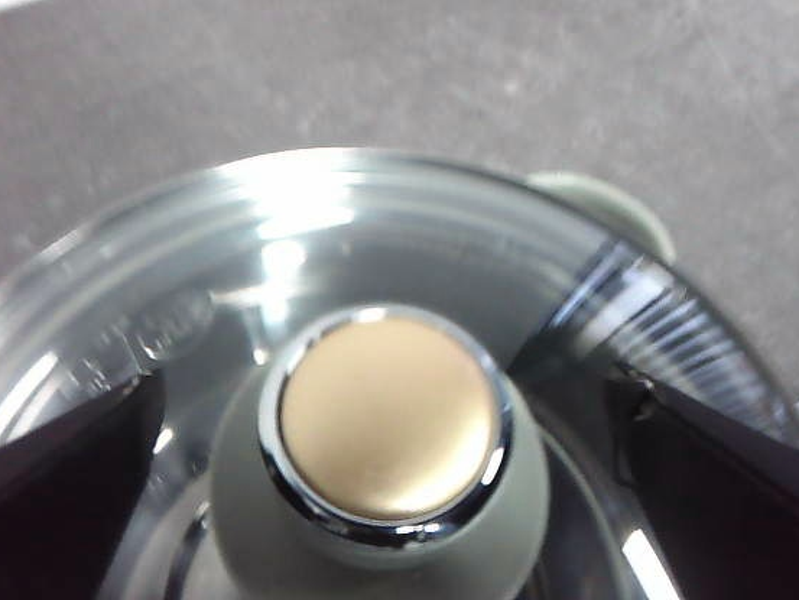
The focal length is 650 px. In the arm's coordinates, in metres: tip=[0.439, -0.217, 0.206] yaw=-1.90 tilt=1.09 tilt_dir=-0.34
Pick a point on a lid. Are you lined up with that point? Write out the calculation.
Lid: pixel (189, 289)
Going straight down, the gripper lands at: (387, 386)
Gap right in the picture ~ -0.064 m
Gap up in the picture ~ 0.066 m
Picture right, in the arm's axes = (cos(yaw), sin(yaw)) = (cos(-1.90), sin(-1.90)) = (-0.323, -0.946)
Picture up, in the arm's axes = (-sin(yaw), cos(yaw)) = (0.946, -0.323)
Move = gap right * picture right + gap up * picture up = -0.064 * (-0.323, -0.946) + 0.066 * (0.946, -0.323) = (0.083, 0.039) m
New position = tip + move = (0.439, -0.217) + (0.083, 0.039) = (0.522, -0.178) m
Distance to move = sqrt(0.083**2 + 0.039**2) = 0.092 m
Lined up (within 0.02 m)? 0.092 >= 0.02, so no
